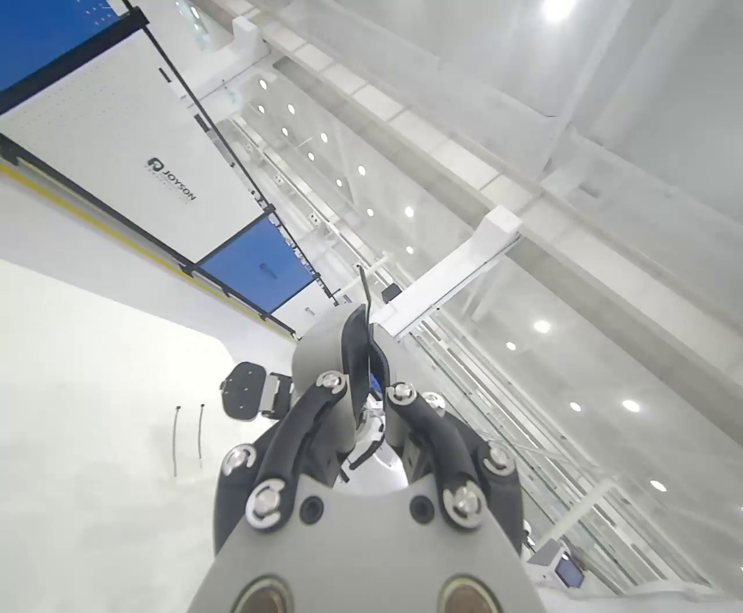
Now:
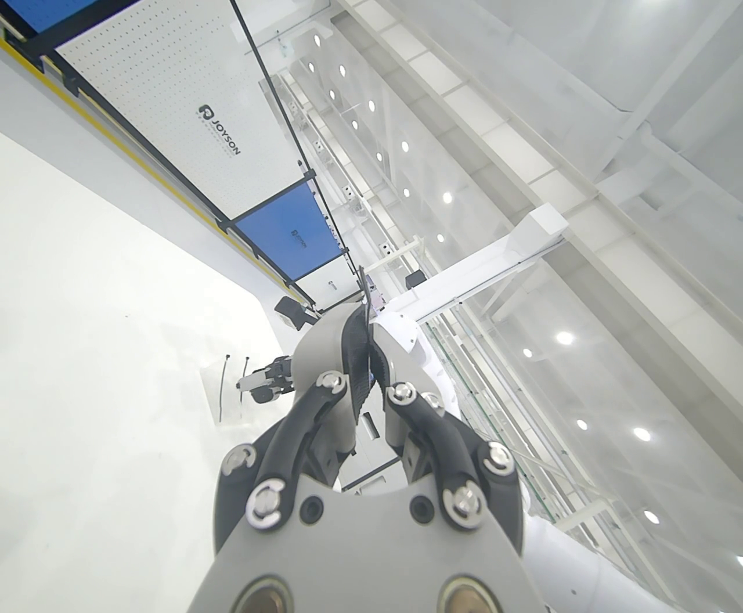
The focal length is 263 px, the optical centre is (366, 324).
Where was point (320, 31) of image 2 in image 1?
[264, 76]
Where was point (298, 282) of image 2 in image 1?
[274, 313]
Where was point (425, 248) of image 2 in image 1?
[396, 262]
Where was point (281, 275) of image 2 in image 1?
[255, 309]
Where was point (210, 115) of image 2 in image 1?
[160, 166]
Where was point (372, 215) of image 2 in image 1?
[341, 238]
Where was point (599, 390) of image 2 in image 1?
[583, 371]
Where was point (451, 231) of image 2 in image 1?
[419, 242]
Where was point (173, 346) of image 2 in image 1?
[118, 407]
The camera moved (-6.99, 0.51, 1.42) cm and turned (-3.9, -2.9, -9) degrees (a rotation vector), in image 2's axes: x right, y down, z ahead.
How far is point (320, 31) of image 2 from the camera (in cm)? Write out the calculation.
Match in image 1: (264, 76)
Lens distortion: too large to triangulate
Depth by eye ≈ 452.3 cm
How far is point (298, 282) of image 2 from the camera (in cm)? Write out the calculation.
Match in image 1: (274, 313)
Lens distortion: small
Corrected for the turn = (274, 313) rotated by (3.9, 2.9, 9) degrees = (292, 282)
Disparity in x = 292 - 298 = -6 px, too small to triangulate
Depth by eye ≈ 366.7 cm
